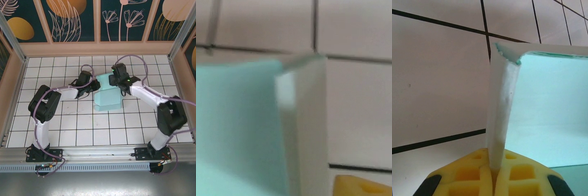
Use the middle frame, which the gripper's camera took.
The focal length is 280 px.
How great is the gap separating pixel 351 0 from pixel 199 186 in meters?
0.232

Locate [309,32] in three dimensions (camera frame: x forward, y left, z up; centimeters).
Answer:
(28.1, -1.4, 6.4)

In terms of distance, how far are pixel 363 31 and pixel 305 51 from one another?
6.2 cm

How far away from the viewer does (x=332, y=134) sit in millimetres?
253

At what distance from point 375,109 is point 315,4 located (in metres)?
0.119

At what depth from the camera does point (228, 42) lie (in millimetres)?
266

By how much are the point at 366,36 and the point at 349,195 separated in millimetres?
230

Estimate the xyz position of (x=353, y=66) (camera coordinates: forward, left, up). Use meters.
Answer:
(0.276, -0.055, 0.029)

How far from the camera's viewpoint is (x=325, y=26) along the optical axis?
0.286 metres

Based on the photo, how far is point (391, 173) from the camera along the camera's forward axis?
0.251m

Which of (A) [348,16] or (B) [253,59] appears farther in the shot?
(A) [348,16]

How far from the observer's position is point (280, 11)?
0.932 ft

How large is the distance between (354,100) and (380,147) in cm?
4.5

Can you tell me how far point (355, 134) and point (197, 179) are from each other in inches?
5.51

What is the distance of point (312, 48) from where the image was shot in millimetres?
277

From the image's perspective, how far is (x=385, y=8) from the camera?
0.990 feet

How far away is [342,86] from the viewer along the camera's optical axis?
0.268 metres

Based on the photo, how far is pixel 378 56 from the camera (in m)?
0.283

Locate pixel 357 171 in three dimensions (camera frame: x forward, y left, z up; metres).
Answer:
(0.247, -0.051, -0.060)
